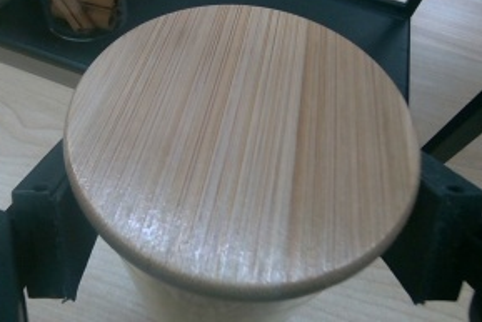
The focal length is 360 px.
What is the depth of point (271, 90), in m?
0.078
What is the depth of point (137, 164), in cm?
6.6
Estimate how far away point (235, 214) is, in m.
0.061
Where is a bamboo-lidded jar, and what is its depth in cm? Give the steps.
Position in the image: (242, 147)
Opposite edges: (64, 153), (419, 153)
Size in pixels = 419 − 64 = 355 px
Physical size ≈ 6.8 cm
Distance from the camera = focal length × physical size / size in pixels = 360 × 6.8 / 355 = 6.9 cm
